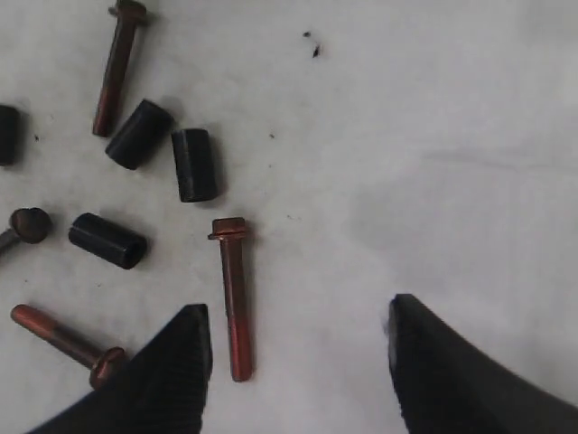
- the sleeve located at x=195, y=163 depth estimate: 21.6 centimetres.
- pixel x=111, y=101 depth estimate: 24.1 centimetres.
- pixel x=529, y=178 depth estimate: 19.0 centimetres.
- pixel x=310, y=348 depth estimate: 20.7 centimetres.
- pixel x=10, y=104 depth estimate: 26.5 centimetres.
- pixel x=327, y=272 depth estimate: 20.8 centimetres.
